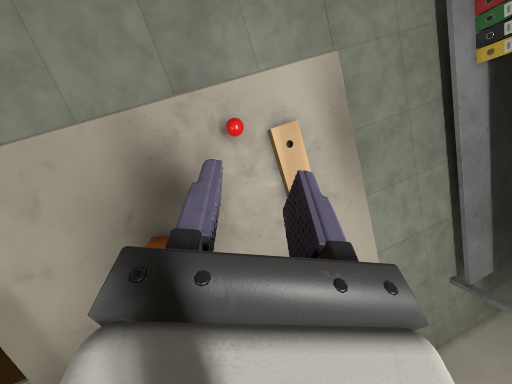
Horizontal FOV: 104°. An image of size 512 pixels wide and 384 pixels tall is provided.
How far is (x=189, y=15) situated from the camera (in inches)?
36.86

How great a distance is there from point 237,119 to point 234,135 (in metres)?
0.02

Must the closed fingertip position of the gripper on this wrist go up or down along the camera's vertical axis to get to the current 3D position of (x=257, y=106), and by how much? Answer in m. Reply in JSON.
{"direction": "up", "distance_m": 0.127}

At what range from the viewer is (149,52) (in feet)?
3.04

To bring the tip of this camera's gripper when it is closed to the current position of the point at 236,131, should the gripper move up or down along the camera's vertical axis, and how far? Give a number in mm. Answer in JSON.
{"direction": "up", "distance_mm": 76}

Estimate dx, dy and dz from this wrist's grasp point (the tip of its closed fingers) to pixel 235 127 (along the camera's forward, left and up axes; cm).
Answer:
(12.5, 2.6, 8.0)

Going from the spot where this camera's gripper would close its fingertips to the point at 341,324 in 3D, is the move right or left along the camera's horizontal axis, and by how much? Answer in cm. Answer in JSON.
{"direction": "right", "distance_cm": 2.4}

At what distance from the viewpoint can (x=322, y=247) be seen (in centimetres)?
8.5

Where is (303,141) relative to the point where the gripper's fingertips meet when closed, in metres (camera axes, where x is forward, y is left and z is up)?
(0.200, -0.078, 0.081)

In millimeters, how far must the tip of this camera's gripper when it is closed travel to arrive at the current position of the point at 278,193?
210

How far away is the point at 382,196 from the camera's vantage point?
137.6 centimetres

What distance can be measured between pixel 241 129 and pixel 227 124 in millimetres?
19

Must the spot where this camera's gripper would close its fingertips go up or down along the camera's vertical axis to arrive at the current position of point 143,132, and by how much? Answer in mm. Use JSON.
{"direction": "up", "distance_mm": 79}

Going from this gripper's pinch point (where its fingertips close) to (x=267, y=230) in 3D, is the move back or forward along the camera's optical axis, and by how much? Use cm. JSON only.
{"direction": "forward", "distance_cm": 21.4}

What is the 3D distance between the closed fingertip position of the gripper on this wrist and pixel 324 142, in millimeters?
252

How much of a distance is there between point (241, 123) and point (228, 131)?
20 millimetres

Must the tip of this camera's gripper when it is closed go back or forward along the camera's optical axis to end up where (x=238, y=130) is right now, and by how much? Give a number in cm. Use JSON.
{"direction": "forward", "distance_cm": 12.8}

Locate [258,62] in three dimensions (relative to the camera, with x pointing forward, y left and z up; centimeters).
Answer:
(104.2, -1.3, 67.0)

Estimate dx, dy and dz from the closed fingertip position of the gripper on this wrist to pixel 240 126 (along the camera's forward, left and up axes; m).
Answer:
(0.128, 0.020, 0.082)

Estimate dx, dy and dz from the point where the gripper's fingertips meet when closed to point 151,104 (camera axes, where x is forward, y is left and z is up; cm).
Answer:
(14.1, 14.1, 11.6)
